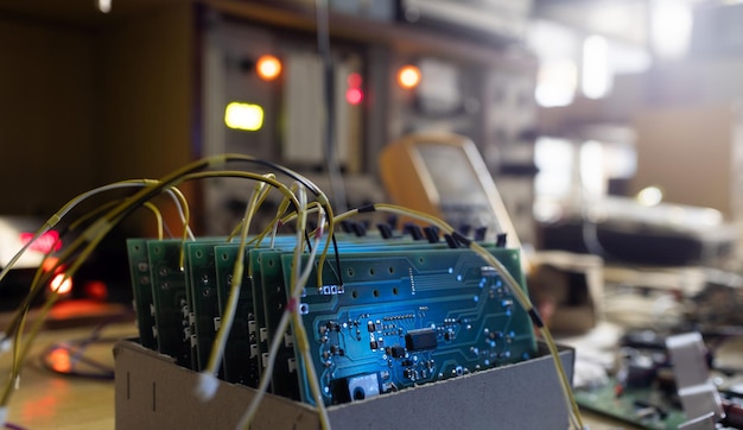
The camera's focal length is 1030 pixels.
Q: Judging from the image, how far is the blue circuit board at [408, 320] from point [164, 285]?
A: 13.8 cm
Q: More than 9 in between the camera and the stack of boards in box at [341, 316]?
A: yes
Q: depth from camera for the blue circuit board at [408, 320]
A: 55.6 cm
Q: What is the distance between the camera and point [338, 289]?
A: 52.8 cm
